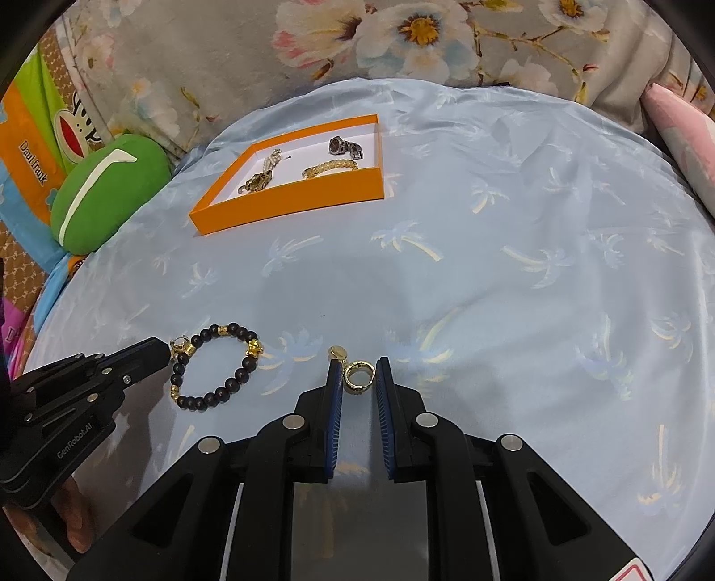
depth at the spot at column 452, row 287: 0.158 m
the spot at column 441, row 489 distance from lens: 0.051 m
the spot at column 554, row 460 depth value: 0.083 m
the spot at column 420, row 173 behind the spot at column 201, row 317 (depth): 0.071 m
